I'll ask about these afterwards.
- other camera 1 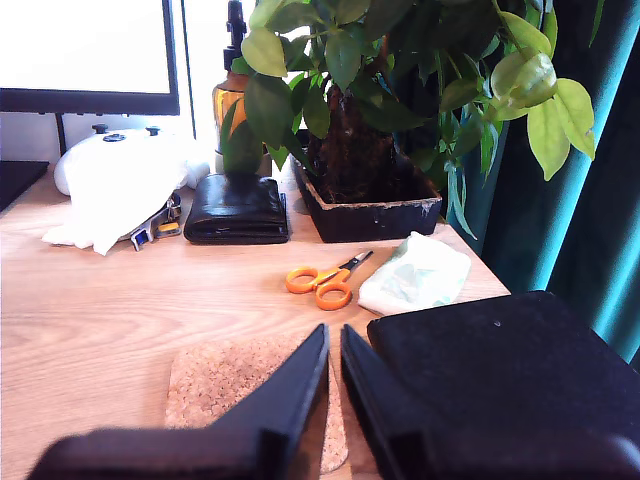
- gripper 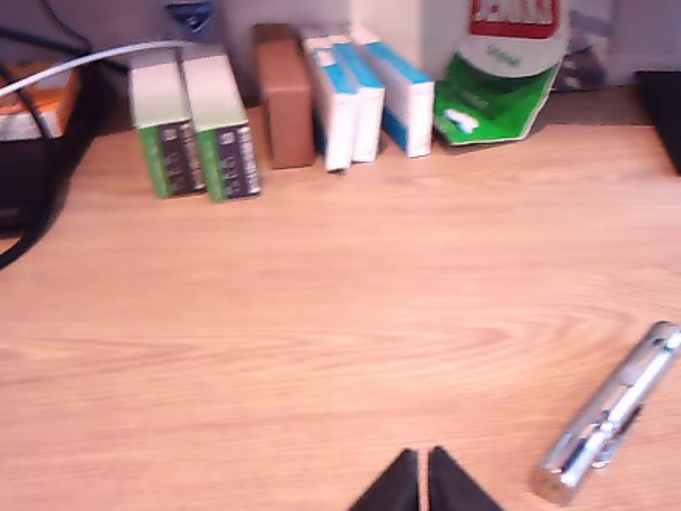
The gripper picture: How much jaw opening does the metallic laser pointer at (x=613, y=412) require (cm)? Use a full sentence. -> The real-world width of the metallic laser pointer at (x=613, y=412) is close to 1.8 centimeters.
